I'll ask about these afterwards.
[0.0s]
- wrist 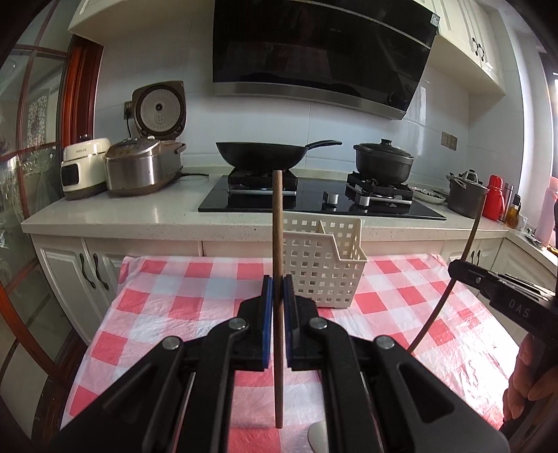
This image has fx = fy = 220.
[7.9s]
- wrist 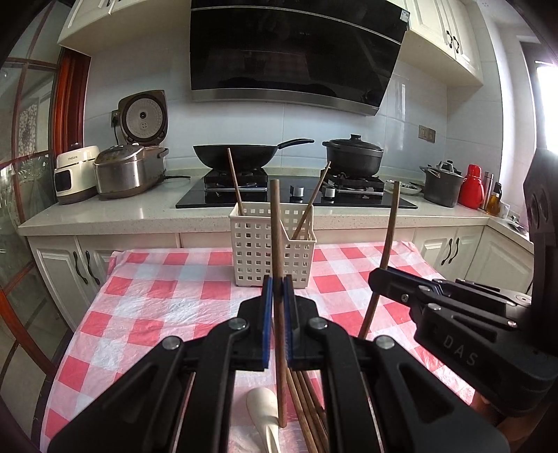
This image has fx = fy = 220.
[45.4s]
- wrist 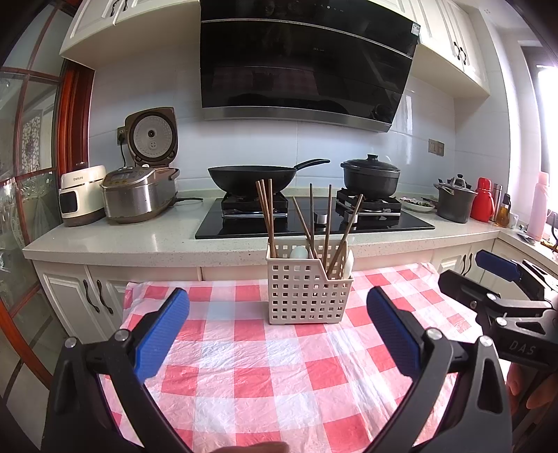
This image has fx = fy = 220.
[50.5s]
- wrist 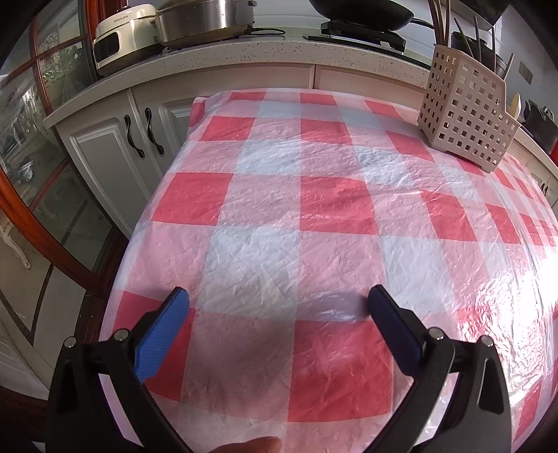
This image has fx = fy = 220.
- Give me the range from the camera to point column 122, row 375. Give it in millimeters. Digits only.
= 44
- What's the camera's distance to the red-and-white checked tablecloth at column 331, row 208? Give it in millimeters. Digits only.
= 153
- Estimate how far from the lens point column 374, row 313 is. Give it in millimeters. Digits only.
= 101
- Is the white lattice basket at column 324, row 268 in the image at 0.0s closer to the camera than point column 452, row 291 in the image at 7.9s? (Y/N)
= N
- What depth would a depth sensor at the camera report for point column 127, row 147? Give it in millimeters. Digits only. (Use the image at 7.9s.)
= 588
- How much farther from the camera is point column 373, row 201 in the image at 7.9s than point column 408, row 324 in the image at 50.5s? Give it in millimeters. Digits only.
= 611
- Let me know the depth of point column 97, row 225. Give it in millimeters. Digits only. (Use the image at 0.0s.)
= 403
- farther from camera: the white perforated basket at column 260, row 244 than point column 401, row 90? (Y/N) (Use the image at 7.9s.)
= N
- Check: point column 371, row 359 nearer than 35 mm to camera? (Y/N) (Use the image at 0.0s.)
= N
